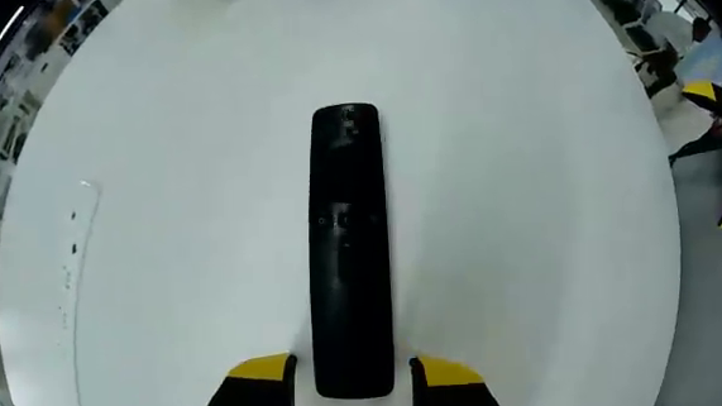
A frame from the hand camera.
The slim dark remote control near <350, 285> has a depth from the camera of 0.110 m.
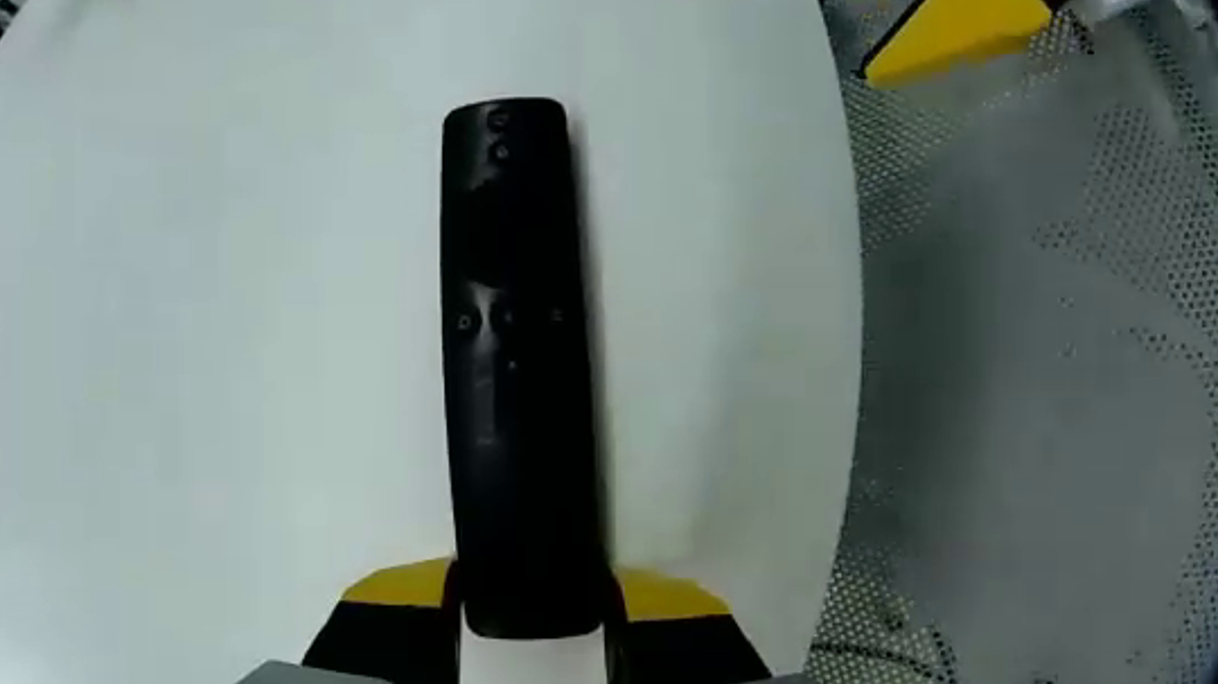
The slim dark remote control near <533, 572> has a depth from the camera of 0.105 m.
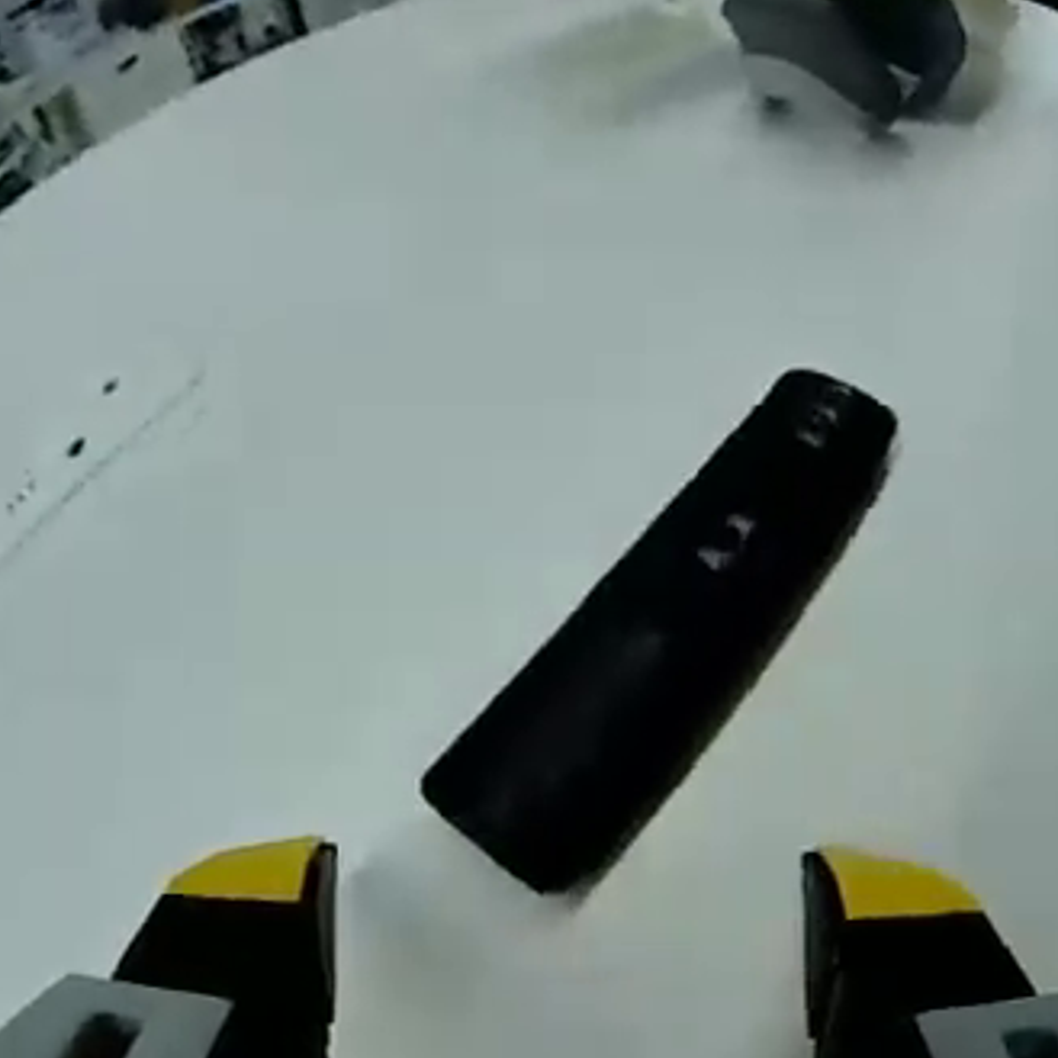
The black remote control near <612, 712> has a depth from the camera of 0.138 m.
